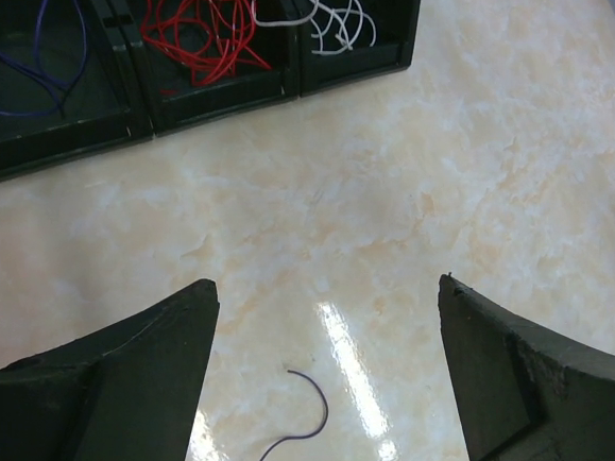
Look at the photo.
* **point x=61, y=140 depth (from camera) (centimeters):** 27.3
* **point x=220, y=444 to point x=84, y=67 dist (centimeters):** 30.0
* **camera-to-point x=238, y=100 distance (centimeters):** 32.1
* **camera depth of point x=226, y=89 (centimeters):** 31.0
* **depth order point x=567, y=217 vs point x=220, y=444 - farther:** point x=567, y=217
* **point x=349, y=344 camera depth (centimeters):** 34.4
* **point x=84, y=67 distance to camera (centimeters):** 32.3
